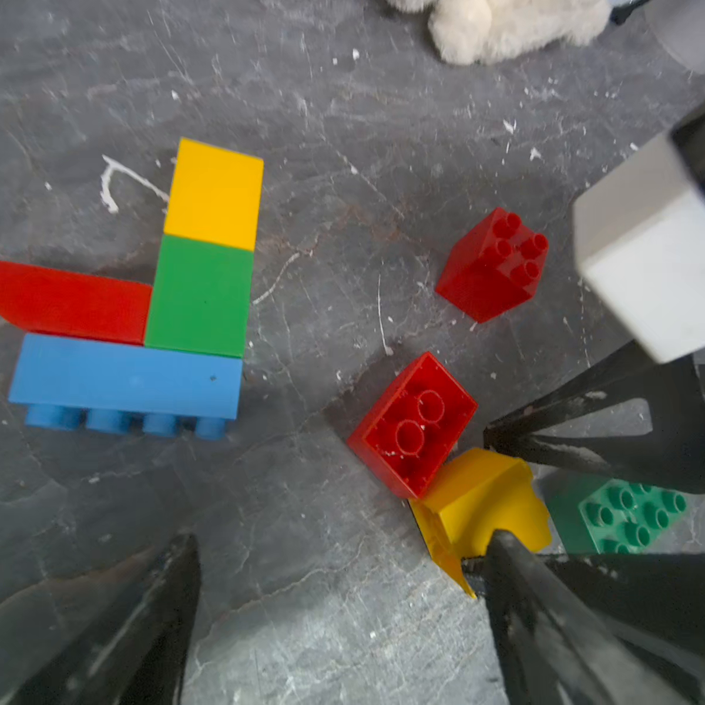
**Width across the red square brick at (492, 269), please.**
1.7 inches.

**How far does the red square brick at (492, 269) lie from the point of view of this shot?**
7.0 inches.

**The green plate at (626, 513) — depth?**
7.3 inches.

